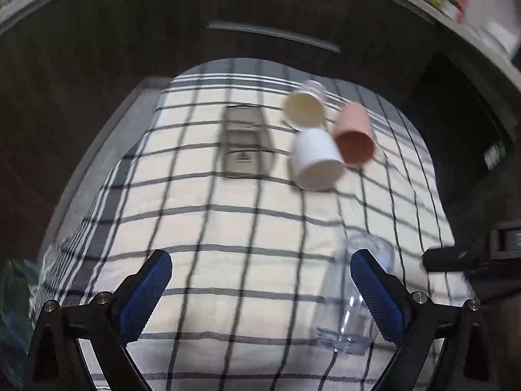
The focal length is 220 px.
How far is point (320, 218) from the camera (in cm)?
28.3
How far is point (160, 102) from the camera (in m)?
0.357
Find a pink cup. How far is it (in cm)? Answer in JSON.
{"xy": [352, 133], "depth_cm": 30.4}
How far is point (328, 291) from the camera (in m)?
0.232
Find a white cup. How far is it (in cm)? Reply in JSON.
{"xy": [316, 163], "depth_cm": 25.4}
